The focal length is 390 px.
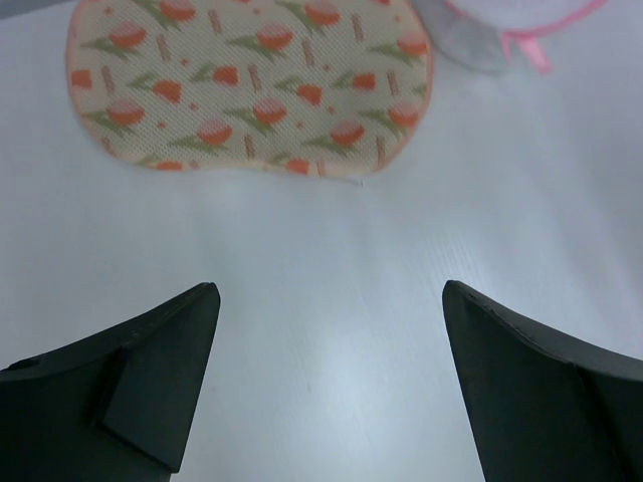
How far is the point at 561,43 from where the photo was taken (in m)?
0.396

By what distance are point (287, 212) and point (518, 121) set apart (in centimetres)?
24.6

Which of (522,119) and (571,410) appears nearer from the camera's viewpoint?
(571,410)

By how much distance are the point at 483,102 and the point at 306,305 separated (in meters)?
0.264

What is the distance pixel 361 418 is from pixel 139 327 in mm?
305

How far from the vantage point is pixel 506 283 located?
14.70 inches

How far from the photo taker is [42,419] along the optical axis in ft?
0.199

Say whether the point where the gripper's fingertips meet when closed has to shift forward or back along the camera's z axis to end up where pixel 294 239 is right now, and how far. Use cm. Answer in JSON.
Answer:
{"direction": "forward", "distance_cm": 21.9}

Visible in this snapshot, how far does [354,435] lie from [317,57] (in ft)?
1.145

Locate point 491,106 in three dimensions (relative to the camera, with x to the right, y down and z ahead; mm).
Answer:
(164, -134, 387)

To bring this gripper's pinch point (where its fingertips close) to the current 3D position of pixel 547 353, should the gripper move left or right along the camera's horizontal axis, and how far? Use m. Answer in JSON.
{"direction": "right", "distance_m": 0.044}

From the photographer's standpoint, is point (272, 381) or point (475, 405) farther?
point (272, 381)

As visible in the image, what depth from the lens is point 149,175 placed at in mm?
368

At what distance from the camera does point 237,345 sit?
1.173ft

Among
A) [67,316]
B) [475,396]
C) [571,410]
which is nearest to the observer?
[571,410]

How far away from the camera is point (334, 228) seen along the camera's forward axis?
0.371m

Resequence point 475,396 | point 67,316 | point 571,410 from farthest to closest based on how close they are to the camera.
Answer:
point 67,316 → point 475,396 → point 571,410

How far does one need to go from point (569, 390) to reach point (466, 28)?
385mm

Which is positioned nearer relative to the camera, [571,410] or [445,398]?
[571,410]

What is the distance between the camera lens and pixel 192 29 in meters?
0.357

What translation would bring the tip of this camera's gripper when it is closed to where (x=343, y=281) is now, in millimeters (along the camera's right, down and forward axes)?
(14, 18, 218)

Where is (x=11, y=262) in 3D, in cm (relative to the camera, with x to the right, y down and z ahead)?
(-28.9, 1.9, 35.6)

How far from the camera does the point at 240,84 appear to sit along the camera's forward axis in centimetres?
35.8

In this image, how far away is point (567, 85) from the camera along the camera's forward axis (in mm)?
393

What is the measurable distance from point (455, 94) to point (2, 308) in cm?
47.1

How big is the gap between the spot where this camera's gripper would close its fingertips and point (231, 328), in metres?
0.235

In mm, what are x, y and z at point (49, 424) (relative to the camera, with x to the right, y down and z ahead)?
(-44, 29, 62)
